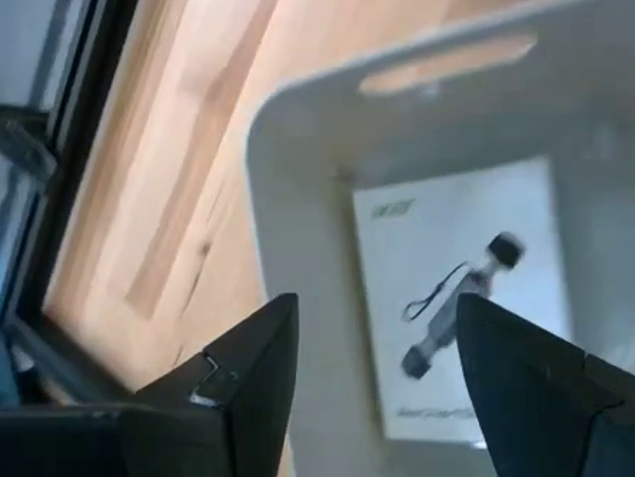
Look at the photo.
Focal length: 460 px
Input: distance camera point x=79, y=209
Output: I'd say 33.4cm.
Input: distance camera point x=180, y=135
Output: I'd say 28.8cm.
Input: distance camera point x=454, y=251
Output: I'd say 21.3cm.
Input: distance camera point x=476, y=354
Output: I'd say 9.0cm.
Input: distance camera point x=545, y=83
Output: I'd say 17.0cm.
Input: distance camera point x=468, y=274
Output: I'd say 21.1cm.
